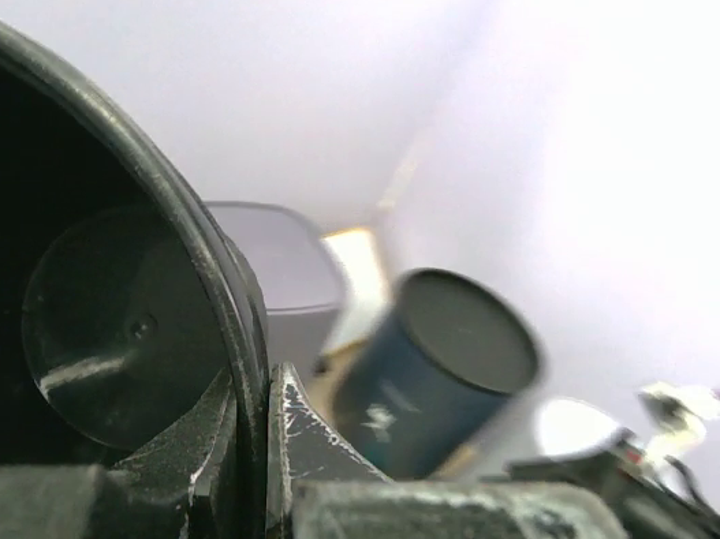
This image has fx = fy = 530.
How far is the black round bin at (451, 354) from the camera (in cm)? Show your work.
Real size: about 18.7 cm
Edges: (380, 326), (480, 425)
Apparent size = sqrt((480 - 380)^2 + (425 - 326)^2) = 141 px
Depth = focal length * real size / apparent size = 530 * 18.7 / 141 = 70.3 cm
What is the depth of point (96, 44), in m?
0.59
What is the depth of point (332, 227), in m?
1.08
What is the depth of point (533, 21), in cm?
82.7
